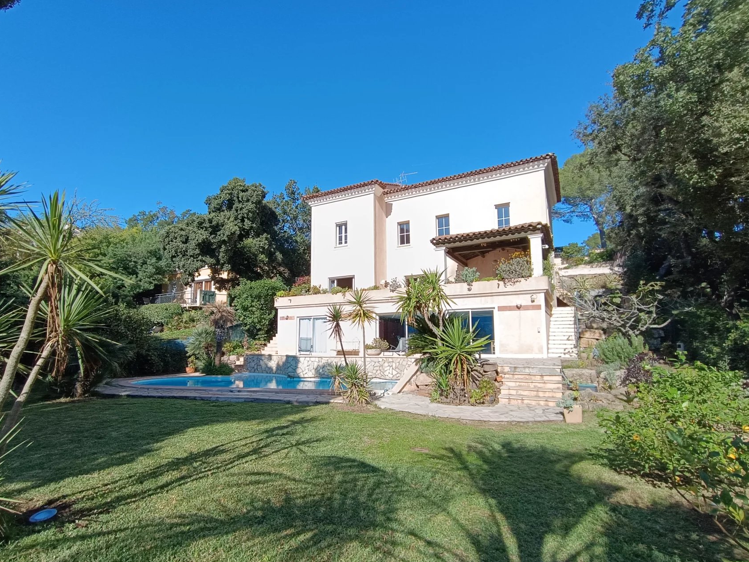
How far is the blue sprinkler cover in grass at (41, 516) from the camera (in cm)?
371.7
